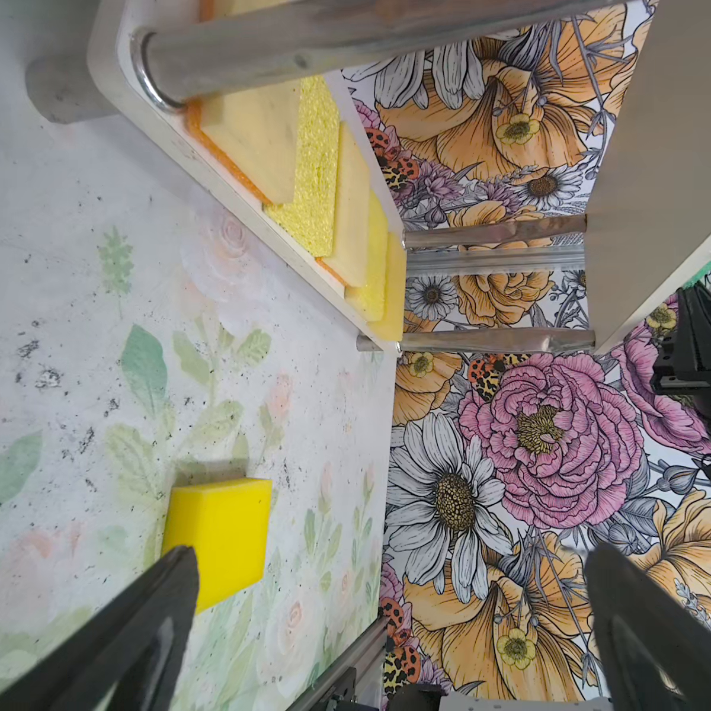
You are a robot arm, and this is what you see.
Input: Is the yellow sponge at (216,514) found on the right side of the jaws from the camera's view? Answer yes or no.
Output: No
Input: how much further forward from the jaw tips to the yellow sponge at (216,514)
Measure in mm. Digits only.
Output: 128
